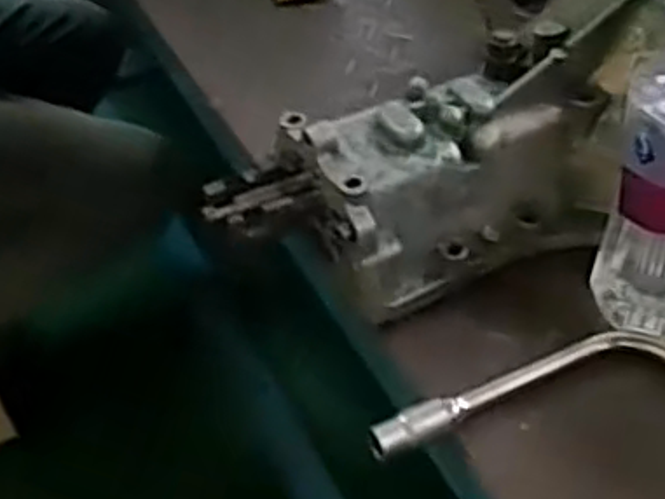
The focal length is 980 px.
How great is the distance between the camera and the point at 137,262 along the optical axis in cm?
137.9

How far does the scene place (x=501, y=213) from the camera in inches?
22.91

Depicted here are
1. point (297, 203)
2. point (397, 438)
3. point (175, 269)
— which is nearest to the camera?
point (397, 438)

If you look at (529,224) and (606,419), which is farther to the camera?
(529,224)

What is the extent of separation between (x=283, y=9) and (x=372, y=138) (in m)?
0.346

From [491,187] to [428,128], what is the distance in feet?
0.168

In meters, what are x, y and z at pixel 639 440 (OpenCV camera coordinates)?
(0.154, 0.096, 0.488)

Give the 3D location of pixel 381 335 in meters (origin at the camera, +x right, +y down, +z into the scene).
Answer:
(0.028, 0.049, 0.556)

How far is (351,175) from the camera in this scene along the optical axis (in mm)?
532

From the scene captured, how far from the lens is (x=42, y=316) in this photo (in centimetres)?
137.1

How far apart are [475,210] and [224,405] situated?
897 millimetres

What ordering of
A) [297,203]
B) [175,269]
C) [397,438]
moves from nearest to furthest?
1. [397,438]
2. [297,203]
3. [175,269]

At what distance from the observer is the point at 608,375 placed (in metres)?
0.522

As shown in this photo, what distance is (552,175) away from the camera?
58.9 centimetres

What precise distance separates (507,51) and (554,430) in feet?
0.783

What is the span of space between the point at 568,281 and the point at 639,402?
9.5cm

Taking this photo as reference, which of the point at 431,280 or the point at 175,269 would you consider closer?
the point at 431,280

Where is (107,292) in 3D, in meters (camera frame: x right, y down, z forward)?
(-0.307, 0.058, 1.383)

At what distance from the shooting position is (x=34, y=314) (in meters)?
1.367

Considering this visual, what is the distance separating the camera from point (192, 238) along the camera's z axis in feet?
4.510

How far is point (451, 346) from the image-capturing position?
1.807 ft

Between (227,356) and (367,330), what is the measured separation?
85.6 cm
